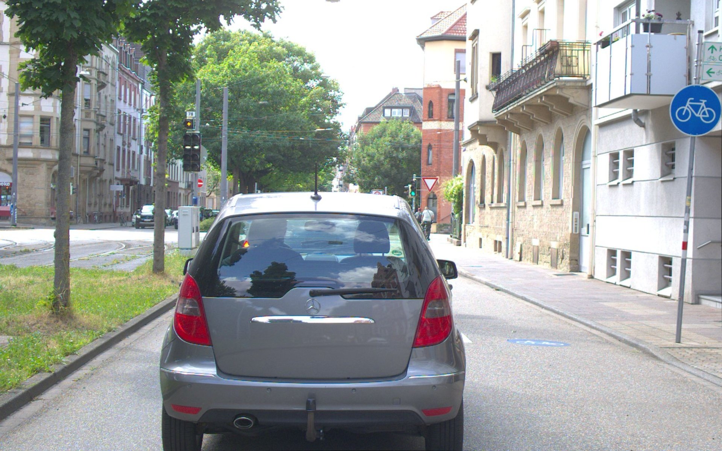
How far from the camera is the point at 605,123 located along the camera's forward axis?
29.2m

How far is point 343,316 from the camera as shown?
7.02 meters

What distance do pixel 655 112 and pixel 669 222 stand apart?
2499 mm

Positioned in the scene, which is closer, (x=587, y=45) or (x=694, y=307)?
(x=694, y=307)

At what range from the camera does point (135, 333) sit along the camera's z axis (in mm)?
14667

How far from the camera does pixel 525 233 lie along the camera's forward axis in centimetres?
4145

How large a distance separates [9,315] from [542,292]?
12.1 metres

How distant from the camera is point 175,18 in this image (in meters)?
23.5

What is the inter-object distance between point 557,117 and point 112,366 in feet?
80.7

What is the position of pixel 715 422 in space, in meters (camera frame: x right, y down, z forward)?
(2.74, 1.53, 9.88)

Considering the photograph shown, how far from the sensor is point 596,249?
3153 centimetres

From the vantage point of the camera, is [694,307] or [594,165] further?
[594,165]

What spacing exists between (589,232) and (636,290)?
6628 millimetres

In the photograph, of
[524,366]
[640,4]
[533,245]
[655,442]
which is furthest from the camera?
[533,245]

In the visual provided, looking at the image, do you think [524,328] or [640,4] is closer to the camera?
[524,328]

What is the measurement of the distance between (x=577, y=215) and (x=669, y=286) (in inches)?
369

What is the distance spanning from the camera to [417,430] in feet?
23.2

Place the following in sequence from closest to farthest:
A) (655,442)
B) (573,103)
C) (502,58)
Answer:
(655,442), (573,103), (502,58)

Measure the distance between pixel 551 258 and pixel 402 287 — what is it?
2984 cm

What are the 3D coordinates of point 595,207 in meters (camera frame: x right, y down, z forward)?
(5.85, -0.32, 31.85)

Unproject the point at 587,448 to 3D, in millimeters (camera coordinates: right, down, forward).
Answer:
(1503, 1485, 8453)

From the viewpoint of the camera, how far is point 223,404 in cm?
701

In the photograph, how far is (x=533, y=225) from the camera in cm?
4006
